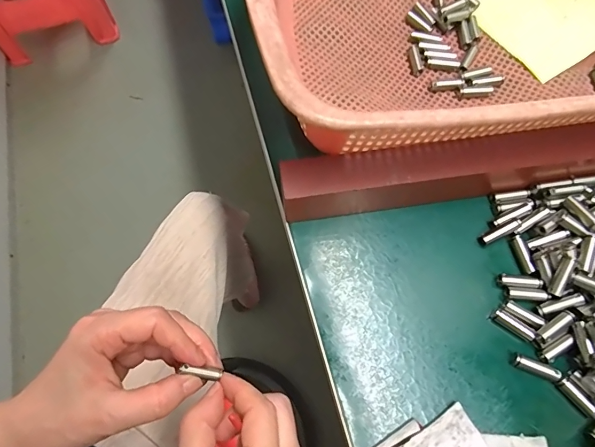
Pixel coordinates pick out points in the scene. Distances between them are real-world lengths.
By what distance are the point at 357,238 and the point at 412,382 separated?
93 millimetres

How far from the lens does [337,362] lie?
23.2 centimetres

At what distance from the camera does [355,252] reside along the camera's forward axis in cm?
26.0

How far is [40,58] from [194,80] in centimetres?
63.6

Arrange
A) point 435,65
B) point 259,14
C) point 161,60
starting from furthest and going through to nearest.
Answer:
point 161,60, point 435,65, point 259,14

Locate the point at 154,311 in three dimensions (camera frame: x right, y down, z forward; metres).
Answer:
(-0.082, 0.051, 0.227)

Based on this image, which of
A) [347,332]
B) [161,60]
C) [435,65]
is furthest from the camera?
[161,60]

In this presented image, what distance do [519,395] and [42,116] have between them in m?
1.544

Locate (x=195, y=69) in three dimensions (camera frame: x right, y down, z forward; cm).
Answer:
(-30.4, -46.0, 117.9)

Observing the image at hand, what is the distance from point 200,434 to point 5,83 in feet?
5.035

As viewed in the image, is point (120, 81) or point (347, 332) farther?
point (120, 81)

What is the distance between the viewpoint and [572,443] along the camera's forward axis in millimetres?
213

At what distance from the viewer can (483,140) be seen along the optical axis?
0.808ft

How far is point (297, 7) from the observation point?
1.048ft

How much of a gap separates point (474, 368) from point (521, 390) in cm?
2.9

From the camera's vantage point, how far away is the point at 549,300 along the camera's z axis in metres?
0.238

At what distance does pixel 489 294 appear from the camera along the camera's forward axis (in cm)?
24.7

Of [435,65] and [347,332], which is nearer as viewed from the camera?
[347,332]

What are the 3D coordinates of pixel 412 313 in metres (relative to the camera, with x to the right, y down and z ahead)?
(0.071, 0.055, 0.242)

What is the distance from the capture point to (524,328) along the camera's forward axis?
23.2cm

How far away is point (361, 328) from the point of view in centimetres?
23.9

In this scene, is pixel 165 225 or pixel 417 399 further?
pixel 165 225

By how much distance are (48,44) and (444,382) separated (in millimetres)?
1647
